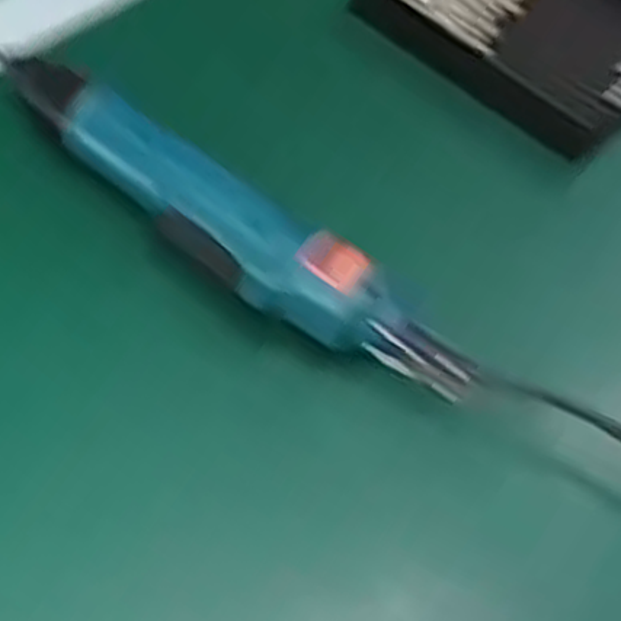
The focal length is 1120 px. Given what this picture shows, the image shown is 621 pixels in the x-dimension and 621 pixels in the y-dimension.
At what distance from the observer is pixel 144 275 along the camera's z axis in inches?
17.59

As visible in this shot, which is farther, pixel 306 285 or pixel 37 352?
pixel 37 352

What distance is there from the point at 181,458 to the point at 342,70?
22.8 cm

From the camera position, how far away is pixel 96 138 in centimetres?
46.3

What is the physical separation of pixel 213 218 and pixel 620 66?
21.3cm

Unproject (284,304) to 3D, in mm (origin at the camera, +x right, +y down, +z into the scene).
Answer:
(-10, -2, 429)

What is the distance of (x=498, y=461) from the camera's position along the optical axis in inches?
16.80

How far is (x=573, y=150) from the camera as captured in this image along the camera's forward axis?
510 mm

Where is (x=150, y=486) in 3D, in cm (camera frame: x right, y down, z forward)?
(-7.0, 7.7, 48.3)

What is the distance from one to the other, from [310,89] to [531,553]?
28.3cm

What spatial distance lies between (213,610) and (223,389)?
0.11 metres

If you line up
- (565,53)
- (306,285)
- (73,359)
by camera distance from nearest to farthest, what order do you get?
(306,285) → (73,359) → (565,53)

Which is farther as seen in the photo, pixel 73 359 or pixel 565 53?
pixel 565 53

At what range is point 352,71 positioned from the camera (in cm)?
58.2

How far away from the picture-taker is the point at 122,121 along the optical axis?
1.504 feet

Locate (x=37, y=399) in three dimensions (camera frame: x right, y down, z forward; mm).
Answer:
(-121, 39, 482)

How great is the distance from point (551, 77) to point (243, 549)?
251mm

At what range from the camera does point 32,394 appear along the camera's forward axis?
1.583ft

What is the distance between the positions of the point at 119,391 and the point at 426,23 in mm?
220

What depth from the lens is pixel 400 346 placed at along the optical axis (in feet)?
1.39

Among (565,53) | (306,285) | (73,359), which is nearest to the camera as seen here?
(306,285)

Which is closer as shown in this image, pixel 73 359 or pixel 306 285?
pixel 306 285

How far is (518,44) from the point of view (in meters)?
0.54
